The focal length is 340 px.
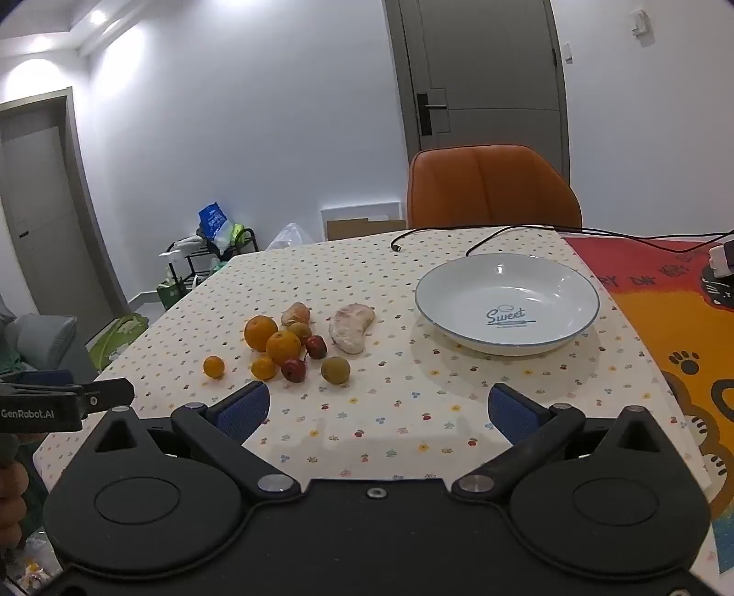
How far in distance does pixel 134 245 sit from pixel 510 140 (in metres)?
2.703

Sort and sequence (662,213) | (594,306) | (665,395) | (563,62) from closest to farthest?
1. (665,395)
2. (594,306)
3. (662,213)
4. (563,62)

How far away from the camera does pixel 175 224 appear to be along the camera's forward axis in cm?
204.5

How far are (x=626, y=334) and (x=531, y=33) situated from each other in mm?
1763

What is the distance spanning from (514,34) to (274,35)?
127.8 cm

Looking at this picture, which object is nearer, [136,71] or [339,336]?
[339,336]

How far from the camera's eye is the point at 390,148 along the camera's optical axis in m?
1.659

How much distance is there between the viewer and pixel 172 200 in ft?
6.430

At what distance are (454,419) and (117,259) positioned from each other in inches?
115.48

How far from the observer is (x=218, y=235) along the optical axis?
181.7 centimetres

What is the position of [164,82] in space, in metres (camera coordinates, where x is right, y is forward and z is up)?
(-1.385, 1.558, 1.442)

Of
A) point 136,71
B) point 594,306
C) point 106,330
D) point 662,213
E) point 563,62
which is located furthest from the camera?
point 106,330

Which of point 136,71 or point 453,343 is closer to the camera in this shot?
point 453,343

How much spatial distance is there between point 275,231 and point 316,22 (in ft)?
4.162

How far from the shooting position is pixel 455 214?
0.750 m

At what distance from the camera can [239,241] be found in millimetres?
1864

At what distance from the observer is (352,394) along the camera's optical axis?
29.9 centimetres

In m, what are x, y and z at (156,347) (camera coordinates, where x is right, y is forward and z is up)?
(-0.320, 0.419, -0.064)

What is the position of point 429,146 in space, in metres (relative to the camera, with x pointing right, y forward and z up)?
(0.265, 1.617, 0.803)

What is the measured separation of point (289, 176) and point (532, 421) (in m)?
1.943

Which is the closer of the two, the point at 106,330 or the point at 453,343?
the point at 453,343

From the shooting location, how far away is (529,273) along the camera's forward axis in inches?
16.05

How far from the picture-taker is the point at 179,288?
2046 mm
